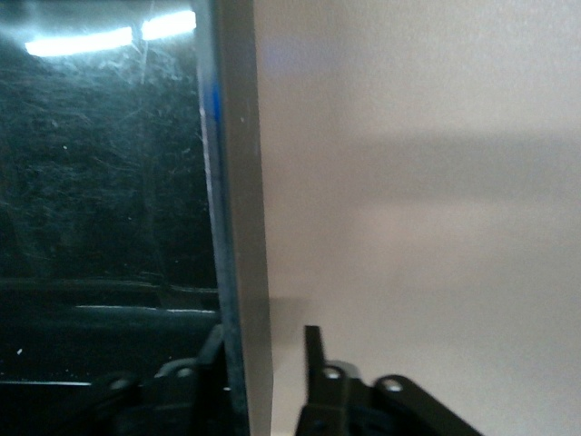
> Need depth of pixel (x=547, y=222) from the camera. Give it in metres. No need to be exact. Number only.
0.17
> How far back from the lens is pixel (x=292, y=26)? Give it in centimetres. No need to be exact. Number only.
15
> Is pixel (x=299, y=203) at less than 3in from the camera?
No
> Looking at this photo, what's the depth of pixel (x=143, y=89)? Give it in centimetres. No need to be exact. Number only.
15
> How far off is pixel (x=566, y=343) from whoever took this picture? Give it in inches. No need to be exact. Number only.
8
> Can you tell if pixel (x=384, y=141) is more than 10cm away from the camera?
Yes
